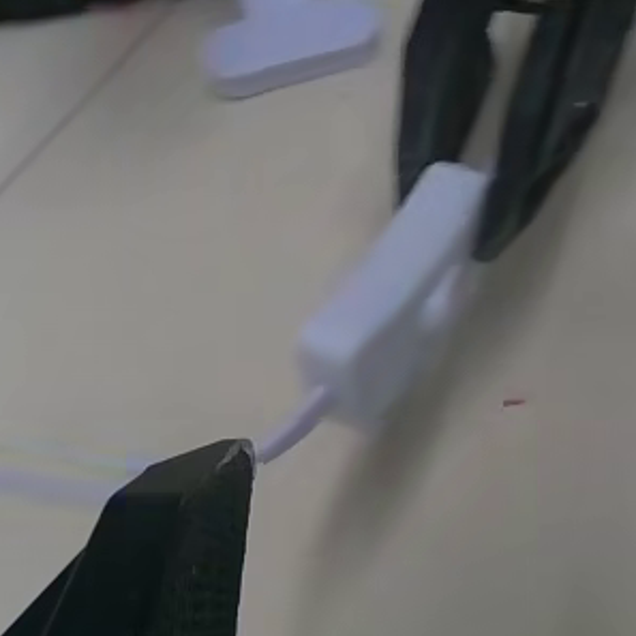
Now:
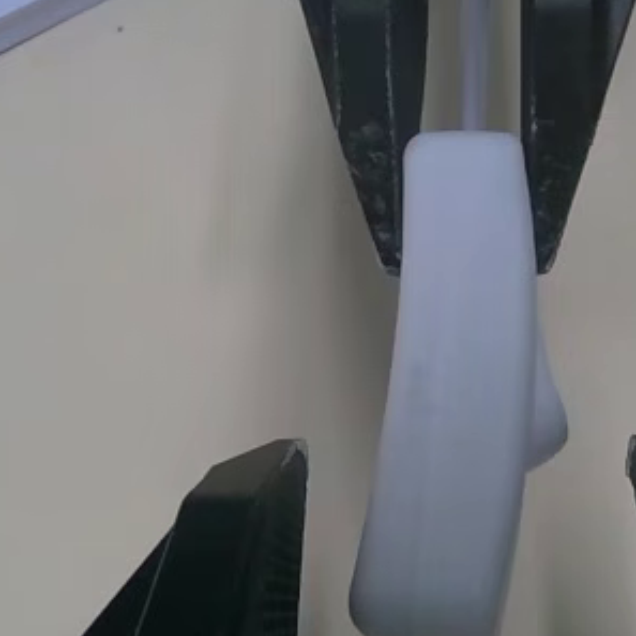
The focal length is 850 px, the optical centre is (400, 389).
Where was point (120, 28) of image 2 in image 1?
[346, 97]
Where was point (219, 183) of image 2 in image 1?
hidden
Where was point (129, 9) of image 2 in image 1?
[356, 83]
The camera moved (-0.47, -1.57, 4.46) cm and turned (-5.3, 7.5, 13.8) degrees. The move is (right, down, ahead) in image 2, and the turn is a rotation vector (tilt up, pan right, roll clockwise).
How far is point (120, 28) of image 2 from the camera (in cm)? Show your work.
Same point in image 1: (346, 97)
Lens distortion: small
Corrected for the turn = (346, 97) rotated by (5.3, -7.5, -13.8) degrees = (147, 35)
Disparity in x = 147 - 120 = 27 px
Pixels from centre = 147 - 400 = -253 px
Depth = (focal length · move right - pixels from centre · move ahead) / disparity = (850 · (-0.47) - (-253) · 4.46) / 27 = (-399.5 - (-1128.38)) / 27 = 728.88 / 27 = 27.0 cm
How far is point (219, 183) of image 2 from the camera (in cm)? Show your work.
Same point in image 1: hidden, so can't triangulate
Depth ≈ 22.1 cm
